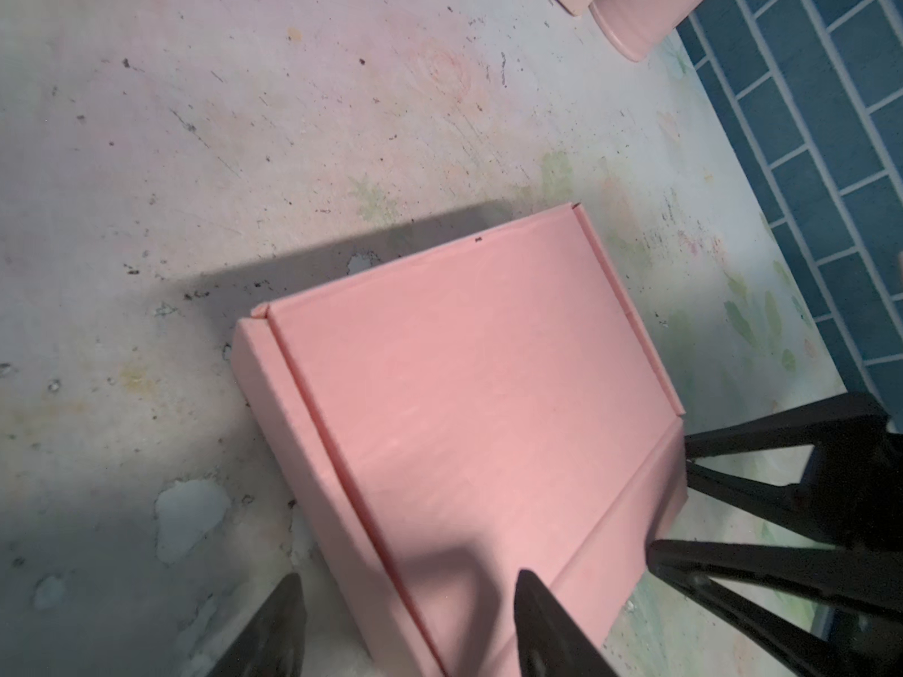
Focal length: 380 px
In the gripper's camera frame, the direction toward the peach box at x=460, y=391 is up.
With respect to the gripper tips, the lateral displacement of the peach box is 0.018m to the right.
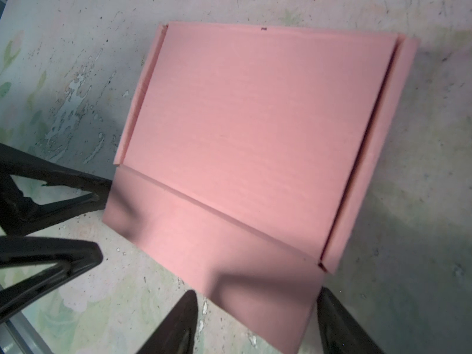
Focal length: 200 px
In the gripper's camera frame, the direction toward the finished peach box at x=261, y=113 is up.
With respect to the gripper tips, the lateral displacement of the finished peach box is 0.006m to the right.
